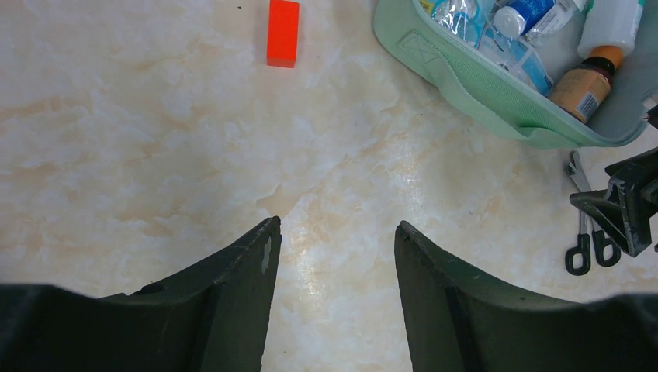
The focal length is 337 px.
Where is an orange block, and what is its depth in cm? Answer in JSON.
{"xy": [283, 33], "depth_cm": 28.8}
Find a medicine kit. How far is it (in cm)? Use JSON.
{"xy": [481, 86], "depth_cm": 28.6}
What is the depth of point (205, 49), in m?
0.300
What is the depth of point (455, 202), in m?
0.357
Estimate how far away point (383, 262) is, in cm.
34.7
